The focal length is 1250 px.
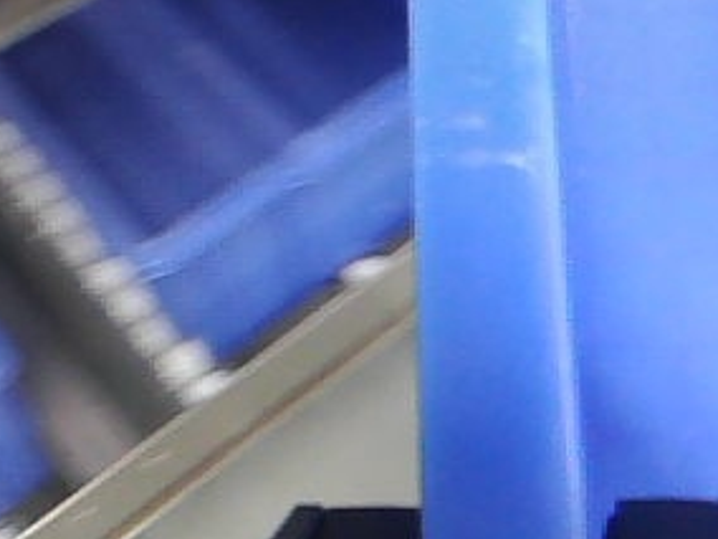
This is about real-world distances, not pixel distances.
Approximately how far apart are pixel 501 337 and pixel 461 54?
2.6cm

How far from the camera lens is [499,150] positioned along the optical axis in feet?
0.377

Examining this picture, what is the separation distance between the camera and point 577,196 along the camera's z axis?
0.998 feet

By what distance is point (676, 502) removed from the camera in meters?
0.110

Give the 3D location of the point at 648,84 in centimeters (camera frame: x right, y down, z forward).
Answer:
(7.1, -4.5, 30.1)

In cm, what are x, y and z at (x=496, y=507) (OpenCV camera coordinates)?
(1.1, 1.9, 10.1)

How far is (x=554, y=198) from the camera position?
114 millimetres

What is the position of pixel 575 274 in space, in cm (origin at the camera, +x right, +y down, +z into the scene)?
(5.2, 0.1, 30.1)

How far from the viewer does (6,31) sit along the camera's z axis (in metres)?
0.455

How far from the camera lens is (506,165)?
115 millimetres

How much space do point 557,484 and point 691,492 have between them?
17.1 centimetres

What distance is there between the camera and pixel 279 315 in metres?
0.924

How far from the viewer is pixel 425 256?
0.377 ft

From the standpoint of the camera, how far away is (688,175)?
28.8 centimetres
